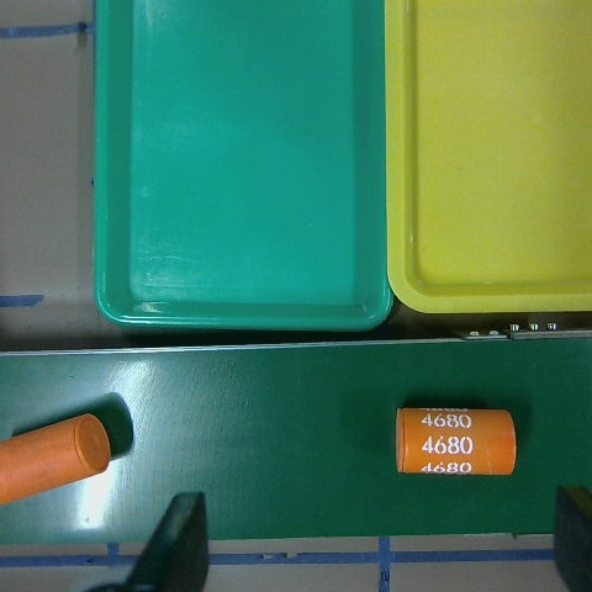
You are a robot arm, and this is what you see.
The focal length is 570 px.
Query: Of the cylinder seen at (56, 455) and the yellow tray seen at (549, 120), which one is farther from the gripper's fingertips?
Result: the yellow tray
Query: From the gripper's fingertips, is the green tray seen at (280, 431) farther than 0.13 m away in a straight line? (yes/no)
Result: yes
